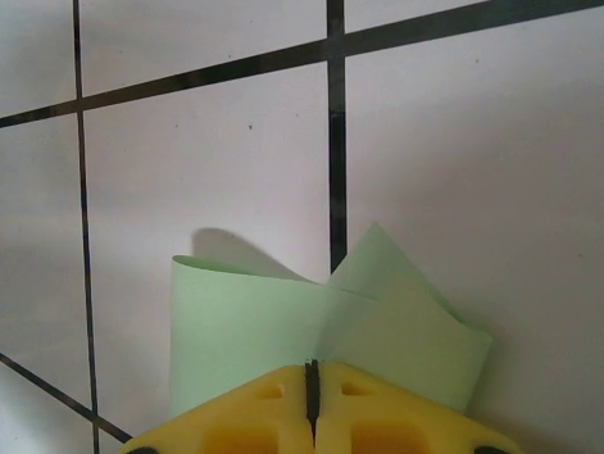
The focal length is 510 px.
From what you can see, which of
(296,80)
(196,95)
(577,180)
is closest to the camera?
(577,180)

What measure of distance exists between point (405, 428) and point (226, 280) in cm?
5.2

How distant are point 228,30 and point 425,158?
5.4 centimetres

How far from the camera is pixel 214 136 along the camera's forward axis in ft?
0.369

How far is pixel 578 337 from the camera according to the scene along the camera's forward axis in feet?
0.220

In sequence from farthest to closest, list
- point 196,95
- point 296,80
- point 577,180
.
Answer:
point 196,95
point 296,80
point 577,180

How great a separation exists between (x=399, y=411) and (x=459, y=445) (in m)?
0.011

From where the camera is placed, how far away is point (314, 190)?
3.73 inches

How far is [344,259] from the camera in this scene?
92 millimetres

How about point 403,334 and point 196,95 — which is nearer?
point 403,334

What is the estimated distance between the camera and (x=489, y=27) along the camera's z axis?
0.071m

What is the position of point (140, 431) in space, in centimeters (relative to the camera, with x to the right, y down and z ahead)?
(-4.6, 5.8, 14.6)

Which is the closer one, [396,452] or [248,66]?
[396,452]

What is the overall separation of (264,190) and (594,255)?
2.39 inches

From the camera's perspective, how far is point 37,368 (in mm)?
194

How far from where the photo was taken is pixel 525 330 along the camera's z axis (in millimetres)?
72

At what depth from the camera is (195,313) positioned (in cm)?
11.8

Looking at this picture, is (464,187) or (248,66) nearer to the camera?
(464,187)

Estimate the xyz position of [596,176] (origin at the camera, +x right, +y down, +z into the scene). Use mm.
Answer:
(38, -6, 64)

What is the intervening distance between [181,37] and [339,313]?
7.4 centimetres

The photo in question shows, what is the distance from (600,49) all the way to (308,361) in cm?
7.0

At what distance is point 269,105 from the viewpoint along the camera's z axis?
0.330ft

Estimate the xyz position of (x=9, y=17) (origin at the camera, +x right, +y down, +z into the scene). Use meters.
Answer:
(-0.110, -0.079, 0.186)
